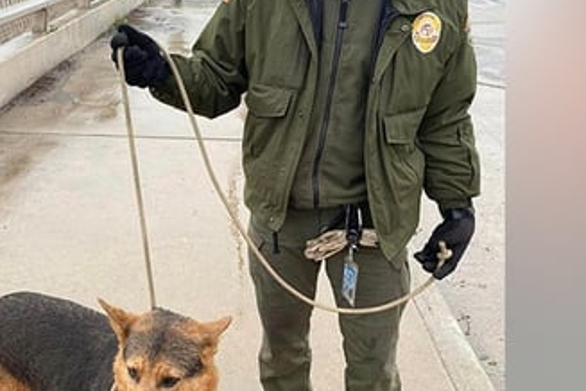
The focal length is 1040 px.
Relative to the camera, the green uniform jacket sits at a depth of 2.5 m.
